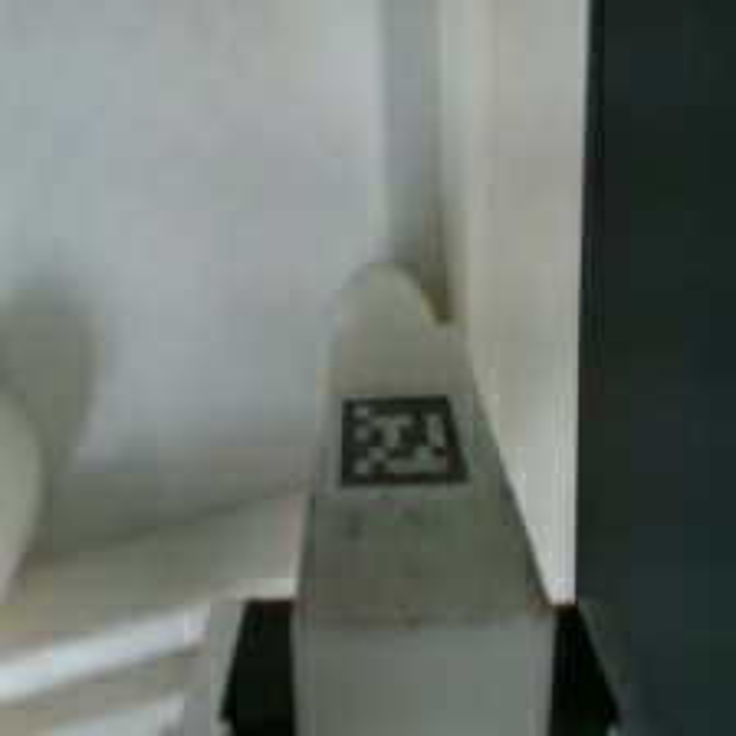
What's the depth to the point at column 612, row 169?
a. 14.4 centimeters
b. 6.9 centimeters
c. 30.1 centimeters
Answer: a
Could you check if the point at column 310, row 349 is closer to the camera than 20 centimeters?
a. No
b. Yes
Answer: b
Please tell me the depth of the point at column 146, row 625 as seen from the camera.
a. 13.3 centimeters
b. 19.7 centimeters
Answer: a
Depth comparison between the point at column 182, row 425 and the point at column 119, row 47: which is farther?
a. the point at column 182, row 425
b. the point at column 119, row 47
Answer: a
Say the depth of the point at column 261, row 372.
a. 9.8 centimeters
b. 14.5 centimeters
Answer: b
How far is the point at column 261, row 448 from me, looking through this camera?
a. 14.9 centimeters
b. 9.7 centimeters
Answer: a
